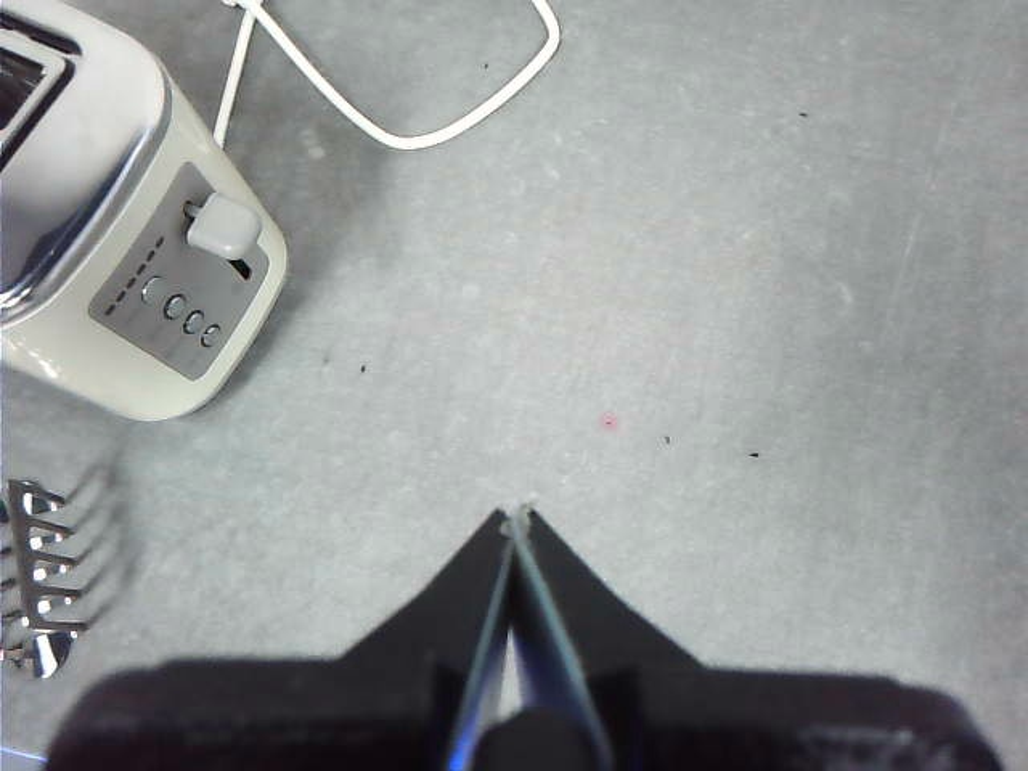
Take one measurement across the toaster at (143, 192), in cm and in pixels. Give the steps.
Real size ~ 19.4 cm
Opposite edges: (143, 48), (143, 420)
Size in pixels = 420 - 48 = 372 px
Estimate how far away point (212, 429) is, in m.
0.44
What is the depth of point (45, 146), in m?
0.29
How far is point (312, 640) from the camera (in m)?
0.41
